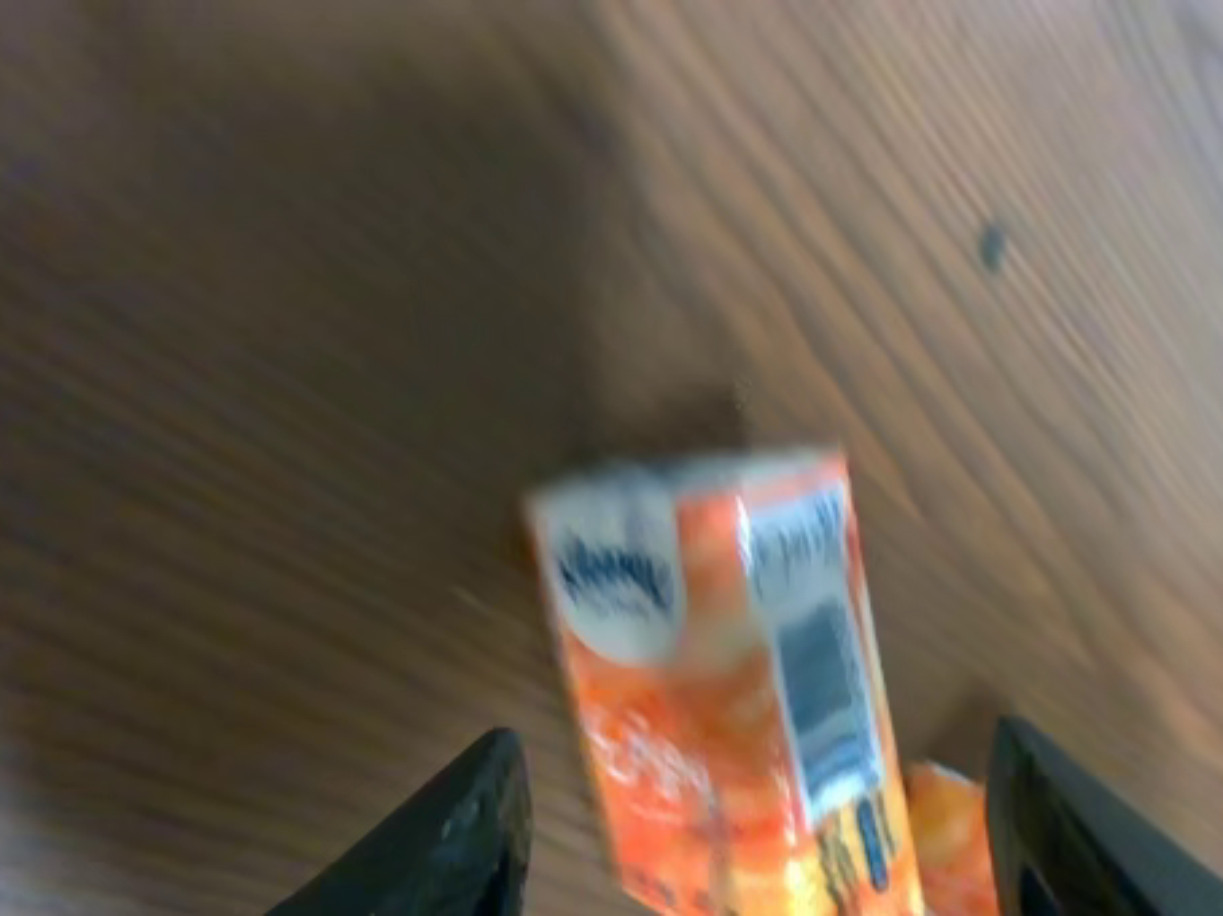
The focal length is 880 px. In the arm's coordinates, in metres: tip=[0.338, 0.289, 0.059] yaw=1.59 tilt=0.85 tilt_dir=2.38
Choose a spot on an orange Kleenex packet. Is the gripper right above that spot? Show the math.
Orange Kleenex packet: at (693, 550)
Spot straight below the gripper: (499, 731)
Offset right in the image ≈ 0.006 m
Offset up in the image ≈ 0.028 m
Image right, in the arm's axes = (cos(yaw), sin(yaw)) = (cos(1.59), sin(1.59)) = (-0.019, 1.000)
Image up, in the arm's axes = (-sin(yaw), cos(yaw)) = (-1.000, -0.019)
Move = offset right · image right + offset up · image up = 0.006 · (-0.019, 1.000) + 0.028 · (-1.000, -0.019) = (-0.028, 0.005) m
New position = tip + move = (0.338, 0.289) + (-0.028, 0.005) = (0.310, 0.294) m
Distance to move = √((-0.028)² + 0.005²) = 0.028 m
Lined up (within 0.02 m)? 0.028 ≥ 0.02, so no
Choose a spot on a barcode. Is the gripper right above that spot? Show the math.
Barcode: at (825, 688)
Spot straight below the gripper: (499, 731)
Offset right in the image ≈ 0.024 m
Offset up in the image ≈ 0.011 m
Image right, in the arm's axes = (cos(yaw), sin(yaw)) = (cos(1.59), sin(1.59)) = (-0.019, 1.000)
Image up, in the arm's axes = (-sin(yaw), cos(yaw)) = (-1.000, -0.019)
Move = offset right · image right + offset up · image up = 0.024 · (-0.019, 1.000) + 0.011 · (-1.000, -0.019) = (-0.011, 0.024) m
New position = tip + move = (0.338, 0.289) + (-0.011, 0.024) = (0.327, 0.313) m
Distance to move = √((-0.011)² + 0.024²) = 0.026 m
Lined up (within 0.02 m)? 0.026 ≥ 0.02, so no
